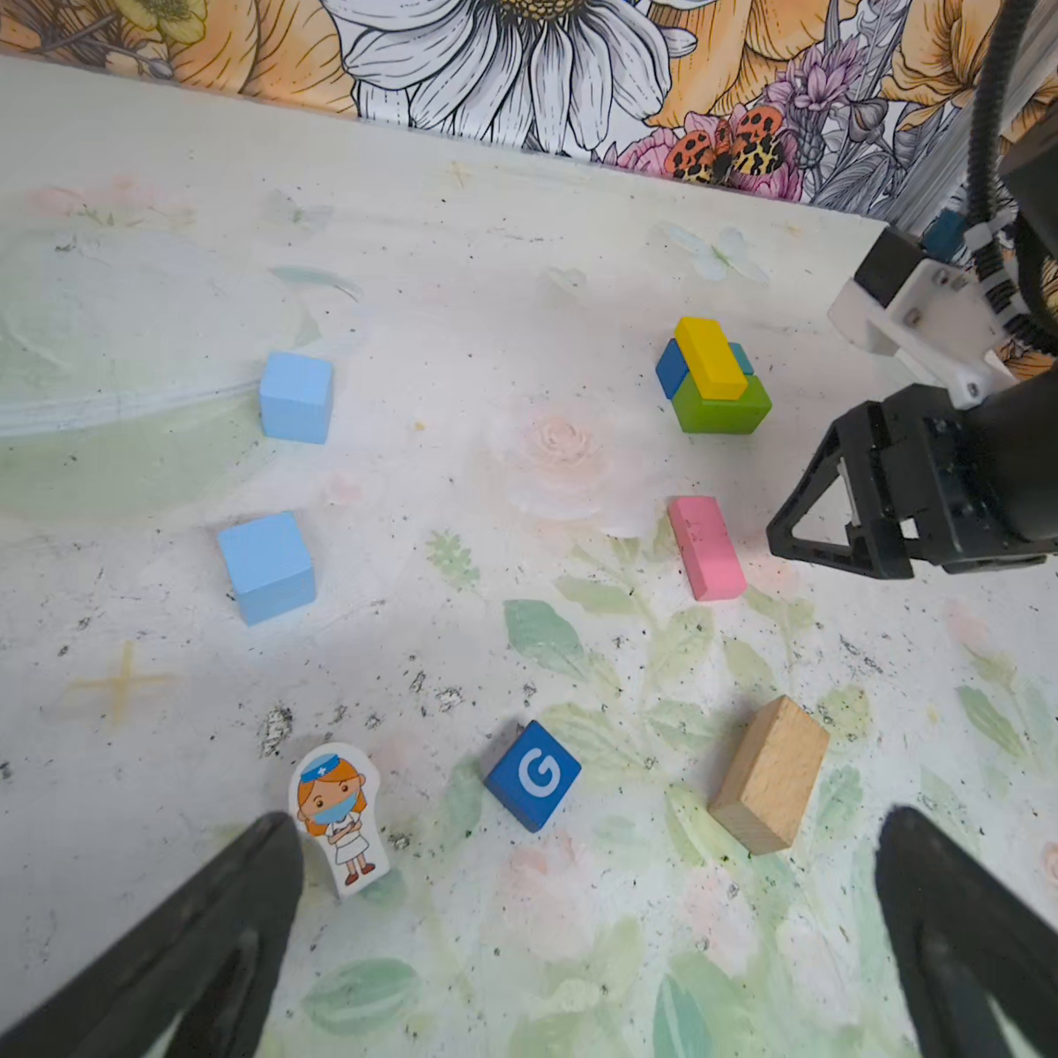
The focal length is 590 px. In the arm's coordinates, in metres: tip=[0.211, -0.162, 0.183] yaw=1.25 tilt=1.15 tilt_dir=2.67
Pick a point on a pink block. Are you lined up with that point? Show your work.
Pink block: at (694, 512)
Going straight down, the gripper lands at: (437, 941)
Offset right in the image: about 0.122 m
Offset up in the image: about 0.205 m
Image right, in the arm's axes = (cos(yaw), sin(yaw)) = (cos(1.25), sin(1.25)) = (0.315, 0.949)
Image up, in the arm's axes = (-sin(yaw), cos(yaw)) = (-0.949, 0.315)
Move = offset right * image right + offset up * image up = 0.122 * (0.315, 0.949) + 0.205 * (-0.949, 0.315) = (-0.156, 0.180) m
New position = tip + move = (0.211, -0.162) + (-0.156, 0.180) = (0.055, 0.018) m
Distance to move = sqrt((-0.156)^2 + 0.180^2) = 0.238 m
Lined up (within 0.02 m)? 0.238 >= 0.02, so no
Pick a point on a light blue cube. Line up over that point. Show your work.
Light blue cube: at (300, 376)
Going straight down, the gripper lands at: (437, 941)
Offset right in the image: about -0.106 m
Offset up in the image: about 0.218 m
Image right, in the arm's axes = (cos(yaw), sin(yaw)) = (cos(1.25), sin(1.25)) = (0.315, 0.949)
Image up, in the arm's axes = (-sin(yaw), cos(yaw)) = (-0.949, 0.315)
Move = offset right * image right + offset up * image up = -0.106 * (0.315, 0.949) + 0.218 * (-0.949, 0.315) = (-0.240, -0.032) m
New position = tip + move = (0.211, -0.162) + (-0.240, -0.032) = (-0.029, -0.194) m
Distance to move = sqrt((-0.240)^2 + (-0.032)^2) = 0.242 m
Already lined up (within 0.02 m)? 0.242 >= 0.02, so no
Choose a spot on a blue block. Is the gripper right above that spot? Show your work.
Blue block: at (535, 773)
Going straight down, the gripper lands at: (437, 941)
Offset right in the image: about 0.030 m
Offset up in the image: about 0.054 m
Image right, in the arm's axes = (cos(yaw), sin(yaw)) = (cos(1.25), sin(1.25)) = (0.315, 0.949)
Image up, in the arm's axes = (-sin(yaw), cos(yaw)) = (-0.949, 0.315)
Move = offset right * image right + offset up * image up = 0.030 * (0.315, 0.949) + 0.054 * (-0.949, 0.315) = (-0.042, 0.045) m
New position = tip + move = (0.211, -0.162) + (-0.042, 0.045) = (0.169, -0.117) m
Distance to move = sqrt((-0.042)^2 + 0.045^2) = 0.062 m
Lined up (within 0.02 m)? 0.062 >= 0.02, so no
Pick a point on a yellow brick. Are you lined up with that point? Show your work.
Yellow brick: at (711, 361)
Going straight down, the gripper lands at: (437, 941)
Offset right in the image: about 0.130 m
Offset up in the image: about 0.303 m
Image right, in the arm's axes = (cos(yaw), sin(yaw)) = (cos(1.25), sin(1.25)) = (0.315, 0.949)
Image up, in the arm's axes = (-sin(yaw), cos(yaw)) = (-0.949, 0.315)
Move = offset right * image right + offset up * image up = 0.130 * (0.315, 0.949) + 0.303 * (-0.949, 0.315) = (-0.247, 0.219) m
New position = tip + move = (0.211, -0.162) + (-0.247, 0.219) = (-0.036, 0.057) m
Distance to move = sqrt((-0.247)^2 + 0.219^2) = 0.330 m
Lined up (within 0.02 m)? 0.330 >= 0.02, so no
